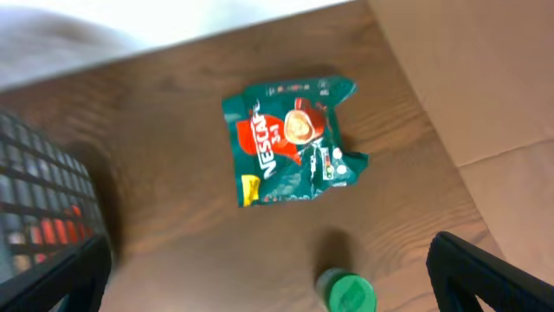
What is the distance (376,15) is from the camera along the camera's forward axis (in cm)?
60.6

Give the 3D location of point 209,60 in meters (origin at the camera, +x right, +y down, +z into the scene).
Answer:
(-0.125, -0.183, 0.543)

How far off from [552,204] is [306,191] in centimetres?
35.4

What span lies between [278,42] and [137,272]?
0.486m

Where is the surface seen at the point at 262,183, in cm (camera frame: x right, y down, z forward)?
(-1.8, 4.4, 43.9)

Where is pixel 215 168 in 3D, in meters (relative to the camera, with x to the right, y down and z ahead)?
(-0.103, 0.024, 0.489)

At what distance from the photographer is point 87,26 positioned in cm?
44.3

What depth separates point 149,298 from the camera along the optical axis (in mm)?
427

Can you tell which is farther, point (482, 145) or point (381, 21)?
point (381, 21)

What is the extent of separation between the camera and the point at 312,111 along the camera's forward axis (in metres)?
0.416

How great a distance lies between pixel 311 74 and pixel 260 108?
0.159 m

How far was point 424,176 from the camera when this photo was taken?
51.9cm

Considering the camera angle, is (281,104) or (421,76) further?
(421,76)

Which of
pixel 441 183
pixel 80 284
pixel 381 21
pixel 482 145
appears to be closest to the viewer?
pixel 80 284

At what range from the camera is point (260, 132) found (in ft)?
1.512

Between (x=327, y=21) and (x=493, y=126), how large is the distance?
367 mm

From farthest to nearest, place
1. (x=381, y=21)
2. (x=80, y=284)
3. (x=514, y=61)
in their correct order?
(x=381, y=21)
(x=514, y=61)
(x=80, y=284)

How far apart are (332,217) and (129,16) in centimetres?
47.4

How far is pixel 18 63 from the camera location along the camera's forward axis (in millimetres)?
462

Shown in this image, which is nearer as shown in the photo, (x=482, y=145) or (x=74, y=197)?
(x=74, y=197)

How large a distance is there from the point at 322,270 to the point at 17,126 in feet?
1.447

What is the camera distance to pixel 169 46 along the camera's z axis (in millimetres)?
544

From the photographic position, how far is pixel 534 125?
1.276ft
